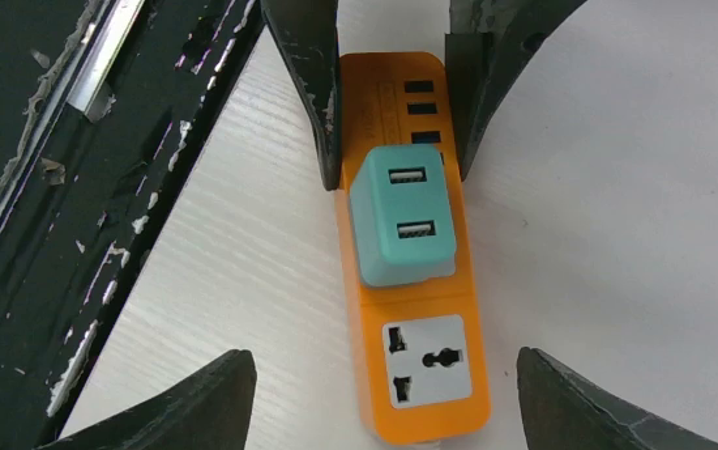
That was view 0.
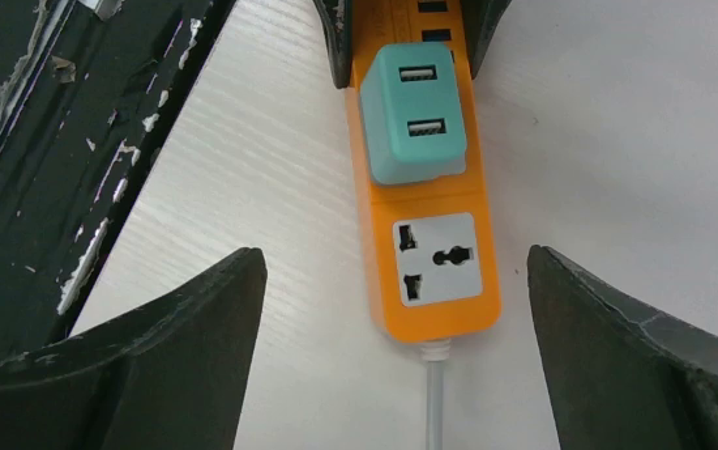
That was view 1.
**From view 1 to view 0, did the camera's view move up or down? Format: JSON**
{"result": "up"}

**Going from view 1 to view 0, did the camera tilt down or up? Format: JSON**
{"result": "up"}

